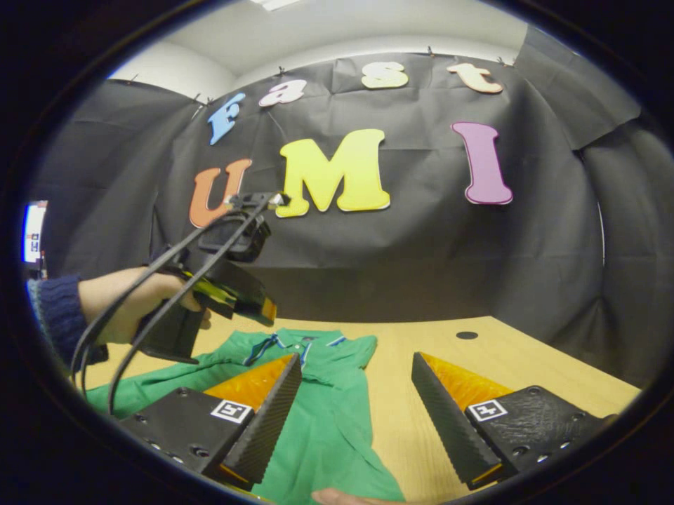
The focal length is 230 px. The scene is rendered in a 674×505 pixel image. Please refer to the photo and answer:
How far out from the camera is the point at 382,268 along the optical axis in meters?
0.585

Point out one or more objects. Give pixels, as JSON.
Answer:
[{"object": "bare table", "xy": [538, 365]}]

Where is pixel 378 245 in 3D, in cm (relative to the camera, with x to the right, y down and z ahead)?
(10.8, -2.0, 57.9)

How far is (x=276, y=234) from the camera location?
67.0cm

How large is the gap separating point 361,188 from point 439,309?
0.449 m

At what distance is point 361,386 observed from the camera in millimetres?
283

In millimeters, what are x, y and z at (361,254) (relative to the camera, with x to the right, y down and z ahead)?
(66, 7, 592)

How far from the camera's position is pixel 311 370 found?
32.1 centimetres

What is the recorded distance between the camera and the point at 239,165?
77.8cm

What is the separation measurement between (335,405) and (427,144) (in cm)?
73.8

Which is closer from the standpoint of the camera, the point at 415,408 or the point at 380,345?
the point at 415,408

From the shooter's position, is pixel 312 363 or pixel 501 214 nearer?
pixel 312 363

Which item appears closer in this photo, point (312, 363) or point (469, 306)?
point (312, 363)

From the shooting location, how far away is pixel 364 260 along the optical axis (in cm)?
59.2

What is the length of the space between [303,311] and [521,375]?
599mm

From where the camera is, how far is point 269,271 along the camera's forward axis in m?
0.664

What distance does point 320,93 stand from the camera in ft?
2.387

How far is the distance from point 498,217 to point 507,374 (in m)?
0.451
